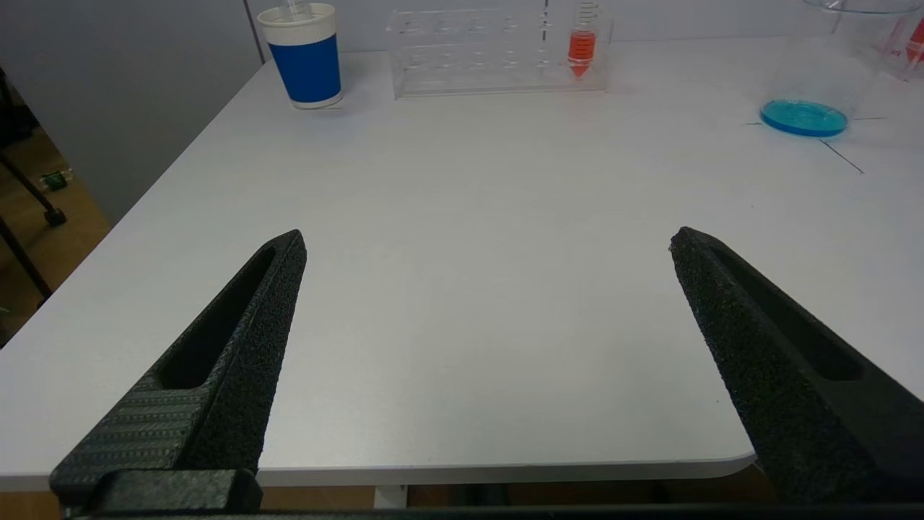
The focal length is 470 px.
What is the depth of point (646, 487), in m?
0.234
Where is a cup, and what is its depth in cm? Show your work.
Location: (299, 33)
Edges: (275, 60), (337, 52)
Size in pixels = sqrt((337 - 275)**2 + (60 - 52)**2) = 63 px
True size ~ 6.5 cm
Depth = focal length * true size / size in pixels = 470 * 6.5 / 63 = 48.5 cm
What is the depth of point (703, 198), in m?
0.360
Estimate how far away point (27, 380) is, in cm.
26.5
